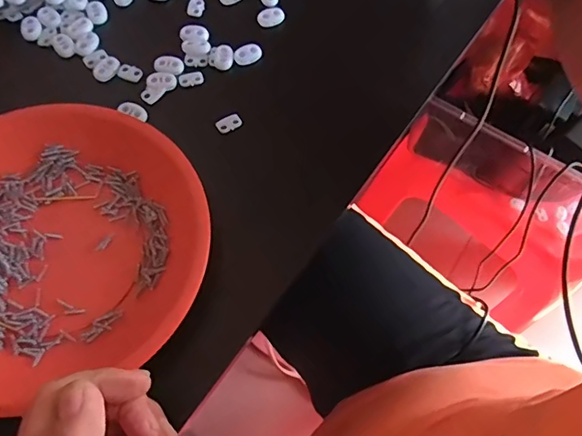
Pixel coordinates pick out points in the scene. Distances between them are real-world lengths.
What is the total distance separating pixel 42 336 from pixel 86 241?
6.4 cm

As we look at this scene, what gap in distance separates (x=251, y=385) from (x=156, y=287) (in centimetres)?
71.1

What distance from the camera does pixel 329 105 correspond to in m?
0.62

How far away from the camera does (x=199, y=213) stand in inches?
12.21

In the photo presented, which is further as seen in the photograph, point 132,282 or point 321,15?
point 321,15

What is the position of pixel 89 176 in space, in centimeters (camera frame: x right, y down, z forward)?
(-14.0, -2.9, 33.9)

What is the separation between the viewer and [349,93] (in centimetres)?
60.4

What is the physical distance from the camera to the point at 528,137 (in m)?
0.69

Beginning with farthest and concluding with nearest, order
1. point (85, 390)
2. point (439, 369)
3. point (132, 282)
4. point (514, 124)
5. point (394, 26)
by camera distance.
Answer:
point (514, 124), point (394, 26), point (439, 369), point (132, 282), point (85, 390)

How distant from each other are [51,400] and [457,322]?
1.016 feet

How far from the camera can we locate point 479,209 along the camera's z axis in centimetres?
68.3

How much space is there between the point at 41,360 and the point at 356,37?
1.528 ft

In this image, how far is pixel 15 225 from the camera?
321 millimetres

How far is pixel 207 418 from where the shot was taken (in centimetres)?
95.4

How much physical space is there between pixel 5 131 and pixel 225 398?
2.475 feet

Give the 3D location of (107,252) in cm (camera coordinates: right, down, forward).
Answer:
(-12.0, 2.3, 31.8)

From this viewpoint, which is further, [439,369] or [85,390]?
[439,369]

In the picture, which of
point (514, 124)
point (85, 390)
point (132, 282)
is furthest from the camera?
point (514, 124)

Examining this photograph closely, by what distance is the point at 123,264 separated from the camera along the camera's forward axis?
12.44 inches

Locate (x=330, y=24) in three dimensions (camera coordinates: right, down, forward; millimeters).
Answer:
(46, -226, 570)

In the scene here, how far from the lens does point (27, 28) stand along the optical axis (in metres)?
0.39

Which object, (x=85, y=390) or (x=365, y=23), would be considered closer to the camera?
(x=85, y=390)

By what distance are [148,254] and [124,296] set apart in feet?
0.10
